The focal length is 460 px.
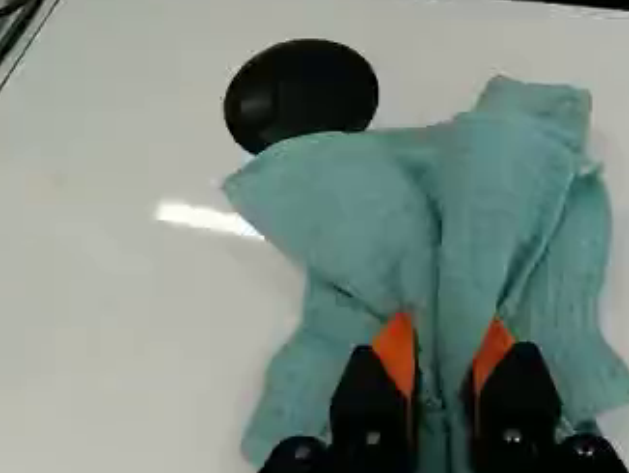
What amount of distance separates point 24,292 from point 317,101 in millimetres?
175

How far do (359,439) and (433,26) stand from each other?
0.816 feet

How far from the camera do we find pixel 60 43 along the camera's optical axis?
13.53 inches

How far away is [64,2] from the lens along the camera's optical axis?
1.185 ft

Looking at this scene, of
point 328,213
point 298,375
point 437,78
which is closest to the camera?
point 298,375

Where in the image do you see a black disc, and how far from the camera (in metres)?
[301,93], 0.280 metres

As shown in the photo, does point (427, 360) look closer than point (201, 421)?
Yes

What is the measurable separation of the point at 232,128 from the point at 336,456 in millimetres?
202

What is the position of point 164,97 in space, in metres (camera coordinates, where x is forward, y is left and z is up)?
(0.304, 0.082, 0.081)

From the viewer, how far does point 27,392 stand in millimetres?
243

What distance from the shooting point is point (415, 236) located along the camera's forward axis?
0.19 metres

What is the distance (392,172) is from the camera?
0.669ft

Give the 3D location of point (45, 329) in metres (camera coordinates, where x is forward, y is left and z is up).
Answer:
(0.256, 0.122, -0.044)

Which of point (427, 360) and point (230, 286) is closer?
point (427, 360)

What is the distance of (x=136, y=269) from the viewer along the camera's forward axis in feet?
0.85

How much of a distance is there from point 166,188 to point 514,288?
7.51 inches

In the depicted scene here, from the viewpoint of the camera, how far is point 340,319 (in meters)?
0.20

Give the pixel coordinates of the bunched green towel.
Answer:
[523, 186]

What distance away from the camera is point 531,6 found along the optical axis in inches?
10.53
